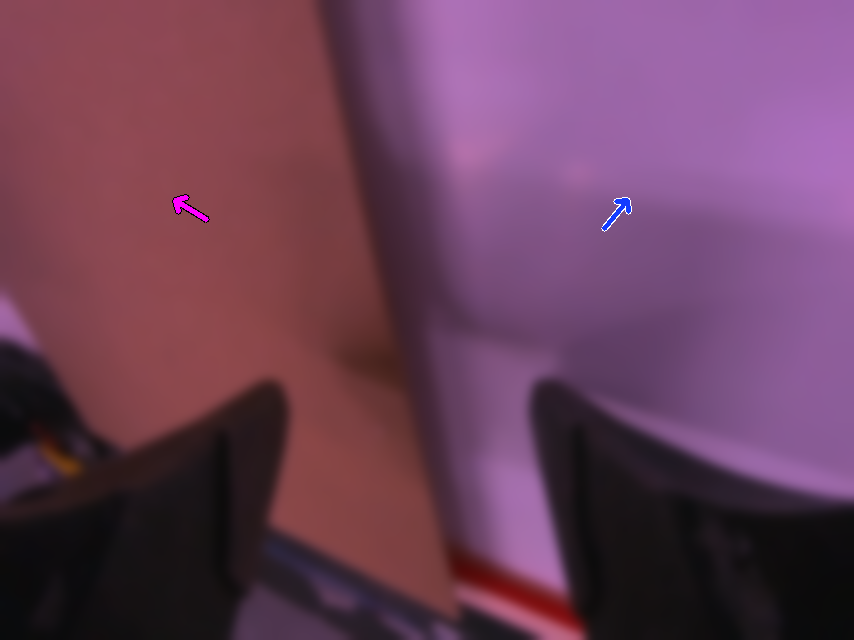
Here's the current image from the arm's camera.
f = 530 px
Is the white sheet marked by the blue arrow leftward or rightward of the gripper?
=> Right
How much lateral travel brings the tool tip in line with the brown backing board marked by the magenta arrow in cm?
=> Left by 8.5cm
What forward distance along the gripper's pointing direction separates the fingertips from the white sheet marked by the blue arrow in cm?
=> 2.0cm
